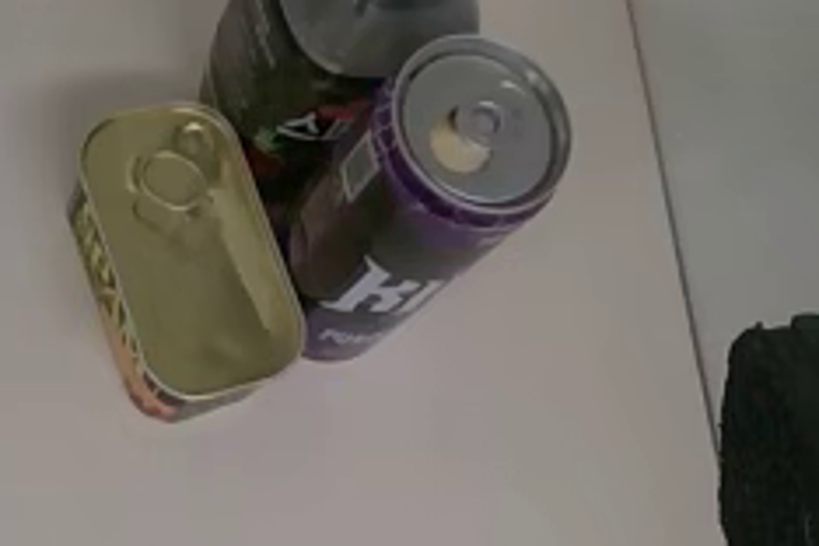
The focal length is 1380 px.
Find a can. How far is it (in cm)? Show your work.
Location: (460, 159)
Endpoints: (352, 140), (473, 261)
Size in pixels = √((473 - 352)² + (261 - 140)²) = 171 px
Actual size ≈ 4.9 cm
Distance from the camera = focal length · actual size / size in pixels = 1380 · 4.9 / 171 = 39.5 cm
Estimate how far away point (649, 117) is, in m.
0.597
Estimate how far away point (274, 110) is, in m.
0.446
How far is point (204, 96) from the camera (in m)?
0.500
